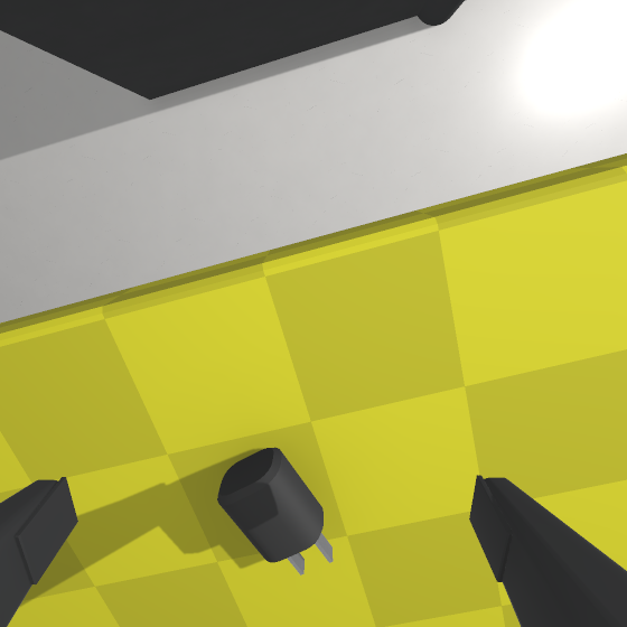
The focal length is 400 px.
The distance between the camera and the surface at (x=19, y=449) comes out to 15.3 cm.
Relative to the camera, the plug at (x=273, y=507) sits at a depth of 13.4 cm.
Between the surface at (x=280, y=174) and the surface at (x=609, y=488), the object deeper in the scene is the surface at (x=280, y=174).
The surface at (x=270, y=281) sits 13.1 cm from the camera.
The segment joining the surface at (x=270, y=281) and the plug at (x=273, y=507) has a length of 7.6 cm.
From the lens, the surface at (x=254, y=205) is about 95.7 cm away.
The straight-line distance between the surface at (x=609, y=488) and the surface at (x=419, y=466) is 7.6 cm.
